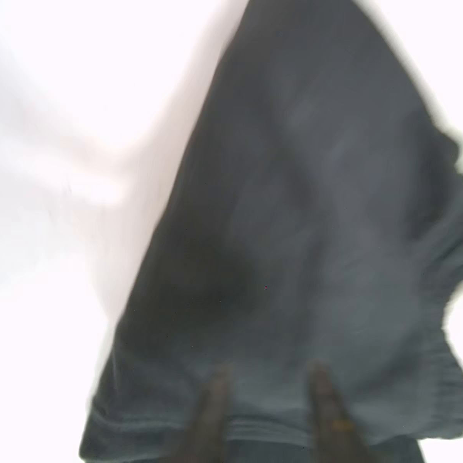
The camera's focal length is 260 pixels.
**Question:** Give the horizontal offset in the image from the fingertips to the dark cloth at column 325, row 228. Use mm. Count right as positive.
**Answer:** +35

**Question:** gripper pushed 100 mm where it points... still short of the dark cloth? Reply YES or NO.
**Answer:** NO

